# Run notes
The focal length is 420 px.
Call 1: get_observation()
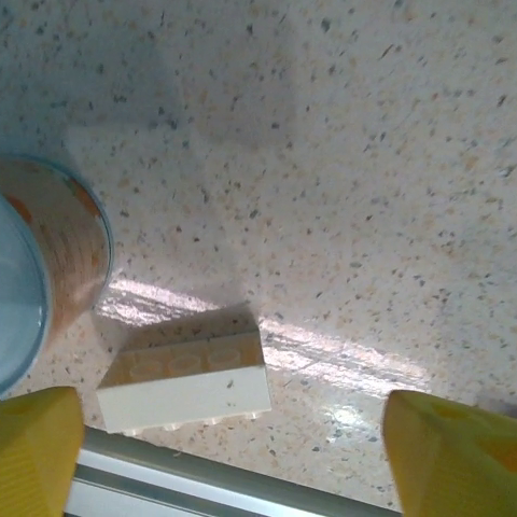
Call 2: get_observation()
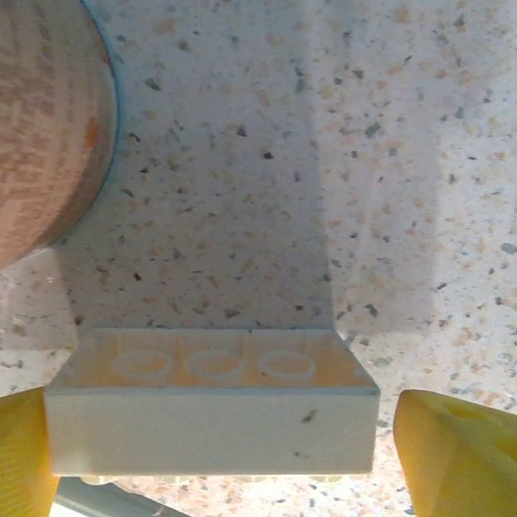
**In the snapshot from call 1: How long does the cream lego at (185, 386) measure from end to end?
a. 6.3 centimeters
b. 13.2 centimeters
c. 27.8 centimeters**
a

